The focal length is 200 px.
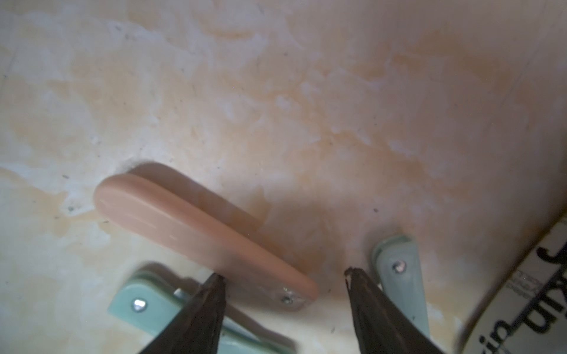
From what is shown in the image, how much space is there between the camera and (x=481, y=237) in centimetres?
10.9

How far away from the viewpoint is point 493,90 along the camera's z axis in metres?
0.093

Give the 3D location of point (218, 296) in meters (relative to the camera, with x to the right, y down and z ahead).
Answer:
(-0.030, 0.051, 0.089)

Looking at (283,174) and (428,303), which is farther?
(428,303)

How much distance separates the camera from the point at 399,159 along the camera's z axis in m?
0.095

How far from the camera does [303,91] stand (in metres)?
0.085

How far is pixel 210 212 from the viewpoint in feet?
0.300

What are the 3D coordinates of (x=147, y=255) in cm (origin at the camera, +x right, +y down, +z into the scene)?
(-6.4, 3.5, 9.3)

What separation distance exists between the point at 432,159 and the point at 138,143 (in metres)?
0.134

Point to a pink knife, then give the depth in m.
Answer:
[196, 226], 0.081 m

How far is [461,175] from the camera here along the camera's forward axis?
0.329 ft

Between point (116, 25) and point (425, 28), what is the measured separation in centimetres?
12.4

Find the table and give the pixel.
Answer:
(307,91)

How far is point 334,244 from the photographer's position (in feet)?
0.332

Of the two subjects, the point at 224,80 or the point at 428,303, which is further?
the point at 428,303

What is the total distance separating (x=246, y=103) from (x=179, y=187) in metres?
0.045

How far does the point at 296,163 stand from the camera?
0.298 feet

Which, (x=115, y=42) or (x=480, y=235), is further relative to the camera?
(x=480, y=235)

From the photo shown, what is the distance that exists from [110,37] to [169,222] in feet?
0.228

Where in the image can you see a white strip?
(521,306)
